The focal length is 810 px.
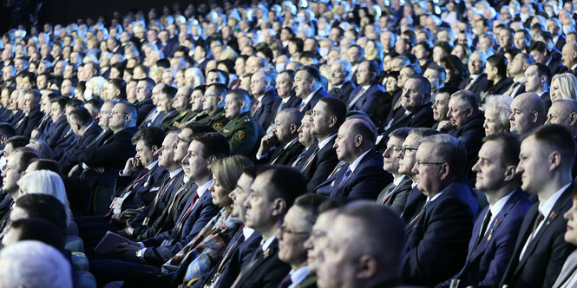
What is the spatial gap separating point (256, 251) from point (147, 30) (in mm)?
12018

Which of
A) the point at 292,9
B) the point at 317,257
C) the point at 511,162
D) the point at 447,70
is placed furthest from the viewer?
the point at 292,9

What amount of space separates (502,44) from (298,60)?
94.7 inches

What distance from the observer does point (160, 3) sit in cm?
1780

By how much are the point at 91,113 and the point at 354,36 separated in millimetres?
4406

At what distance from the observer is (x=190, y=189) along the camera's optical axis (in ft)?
15.9

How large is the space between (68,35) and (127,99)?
7.46 m

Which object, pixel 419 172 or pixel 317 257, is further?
pixel 419 172

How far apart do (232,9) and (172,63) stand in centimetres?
513

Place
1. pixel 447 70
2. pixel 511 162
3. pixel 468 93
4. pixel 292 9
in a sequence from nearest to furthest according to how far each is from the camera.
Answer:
1. pixel 511 162
2. pixel 468 93
3. pixel 447 70
4. pixel 292 9

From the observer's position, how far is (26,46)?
1555 cm

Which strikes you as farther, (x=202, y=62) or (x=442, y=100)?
(x=202, y=62)

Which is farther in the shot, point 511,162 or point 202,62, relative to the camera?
point 202,62

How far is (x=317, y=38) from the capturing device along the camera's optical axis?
11.5m

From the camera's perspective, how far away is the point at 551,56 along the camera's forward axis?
837 centimetres

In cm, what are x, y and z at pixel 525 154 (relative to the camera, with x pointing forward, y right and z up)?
(309, 90, -4)

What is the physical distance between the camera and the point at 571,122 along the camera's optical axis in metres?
4.40

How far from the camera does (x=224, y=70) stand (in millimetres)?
9039

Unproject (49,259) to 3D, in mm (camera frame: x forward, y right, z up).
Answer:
(2197, -647, -313)

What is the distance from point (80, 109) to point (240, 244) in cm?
427

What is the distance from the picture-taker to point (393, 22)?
509 inches

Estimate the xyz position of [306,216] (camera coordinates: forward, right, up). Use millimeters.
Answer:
(2760, 62, -246)

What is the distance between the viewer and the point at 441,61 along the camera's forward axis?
827cm
